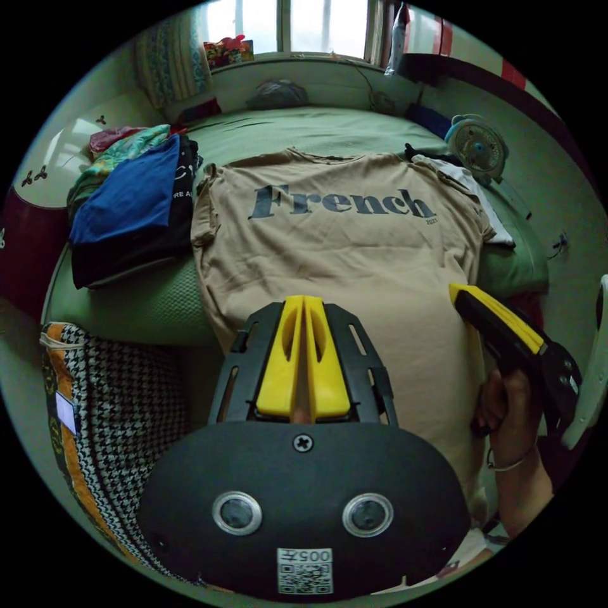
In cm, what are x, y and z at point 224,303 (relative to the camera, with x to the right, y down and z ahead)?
(-11.3, -0.7, 22.8)

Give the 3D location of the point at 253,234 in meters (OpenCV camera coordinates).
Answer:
(-0.086, -0.117, 0.262)

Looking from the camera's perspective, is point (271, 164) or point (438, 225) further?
point (271, 164)

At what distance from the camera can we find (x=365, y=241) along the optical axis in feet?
0.832

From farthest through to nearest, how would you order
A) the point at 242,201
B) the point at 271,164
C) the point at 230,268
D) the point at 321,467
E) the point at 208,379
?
the point at 208,379, the point at 271,164, the point at 242,201, the point at 230,268, the point at 321,467

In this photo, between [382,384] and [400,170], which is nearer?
[382,384]

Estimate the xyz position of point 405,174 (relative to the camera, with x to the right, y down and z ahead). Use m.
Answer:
(0.250, -0.338, 0.334)

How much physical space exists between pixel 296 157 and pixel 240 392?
473 mm

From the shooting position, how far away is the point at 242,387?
2.64 inches

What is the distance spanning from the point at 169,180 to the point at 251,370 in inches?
15.08

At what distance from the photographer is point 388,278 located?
227 millimetres

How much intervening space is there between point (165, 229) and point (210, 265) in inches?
4.23

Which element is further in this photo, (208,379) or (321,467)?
(208,379)

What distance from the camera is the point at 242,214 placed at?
27.7cm

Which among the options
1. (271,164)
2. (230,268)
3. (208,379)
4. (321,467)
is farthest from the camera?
(208,379)

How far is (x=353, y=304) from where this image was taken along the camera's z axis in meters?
0.210

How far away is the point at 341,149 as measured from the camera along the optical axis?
0.376 metres

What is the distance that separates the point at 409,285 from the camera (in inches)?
8.61

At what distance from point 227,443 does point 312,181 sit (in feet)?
1.291

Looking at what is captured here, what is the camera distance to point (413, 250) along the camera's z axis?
24.9cm

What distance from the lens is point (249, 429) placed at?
0.049 metres

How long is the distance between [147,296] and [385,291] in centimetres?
38.2

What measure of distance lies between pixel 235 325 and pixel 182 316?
4.33 inches
